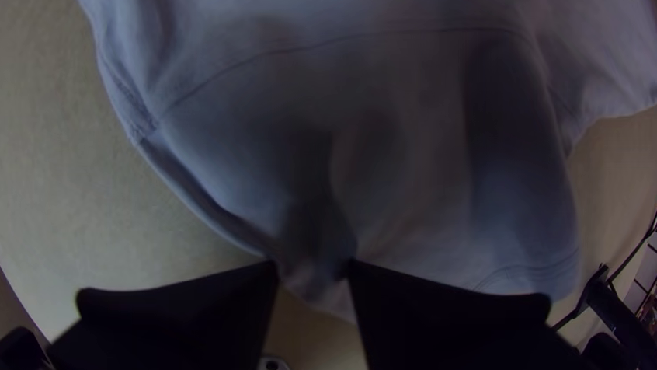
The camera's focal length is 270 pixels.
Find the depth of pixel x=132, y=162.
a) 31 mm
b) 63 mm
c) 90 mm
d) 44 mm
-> c
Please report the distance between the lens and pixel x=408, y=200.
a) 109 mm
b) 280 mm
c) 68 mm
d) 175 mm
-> a
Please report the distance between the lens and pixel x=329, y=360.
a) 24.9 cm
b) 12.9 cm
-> b
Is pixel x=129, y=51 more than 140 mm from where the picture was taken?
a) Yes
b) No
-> b
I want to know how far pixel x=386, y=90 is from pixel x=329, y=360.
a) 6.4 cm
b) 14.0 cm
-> b
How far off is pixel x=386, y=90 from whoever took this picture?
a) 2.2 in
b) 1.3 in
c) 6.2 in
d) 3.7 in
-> d
